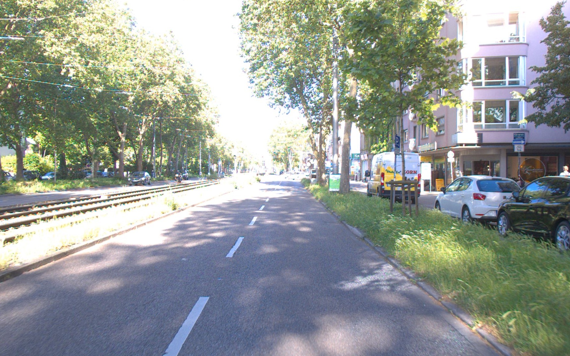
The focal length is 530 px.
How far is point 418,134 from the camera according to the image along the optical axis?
50.4 metres

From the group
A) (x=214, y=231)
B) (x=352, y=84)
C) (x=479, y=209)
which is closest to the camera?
(x=214, y=231)

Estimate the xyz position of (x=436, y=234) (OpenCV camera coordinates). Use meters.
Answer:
(2.67, 0.95, 9.35)

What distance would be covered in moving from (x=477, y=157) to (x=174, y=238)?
30784mm

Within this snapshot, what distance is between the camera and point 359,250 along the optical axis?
10.3 m

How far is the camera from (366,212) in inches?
566

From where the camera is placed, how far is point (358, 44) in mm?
14926

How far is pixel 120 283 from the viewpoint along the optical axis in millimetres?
7235

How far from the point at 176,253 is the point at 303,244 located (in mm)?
2727

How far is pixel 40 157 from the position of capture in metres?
78.1

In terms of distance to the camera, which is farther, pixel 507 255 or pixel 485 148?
pixel 485 148

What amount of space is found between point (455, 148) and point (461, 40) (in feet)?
83.1

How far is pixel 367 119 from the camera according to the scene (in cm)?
1442

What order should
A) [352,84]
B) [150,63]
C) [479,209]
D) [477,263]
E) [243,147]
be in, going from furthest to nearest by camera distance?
[150,63] > [243,147] > [352,84] > [479,209] > [477,263]

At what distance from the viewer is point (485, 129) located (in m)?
36.1

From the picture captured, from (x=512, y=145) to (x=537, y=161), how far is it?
701 cm

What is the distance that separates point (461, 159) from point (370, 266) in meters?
32.6

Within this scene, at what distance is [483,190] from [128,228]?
9.31m

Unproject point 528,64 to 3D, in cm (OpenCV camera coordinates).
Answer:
(1657, -735, 3594)

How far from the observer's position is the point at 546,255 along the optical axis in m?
7.12

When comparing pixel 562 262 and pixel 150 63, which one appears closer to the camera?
pixel 562 262

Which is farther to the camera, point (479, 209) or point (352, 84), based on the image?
point (352, 84)

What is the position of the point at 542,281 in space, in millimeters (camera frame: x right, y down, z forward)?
(2851, 1095, 5863)
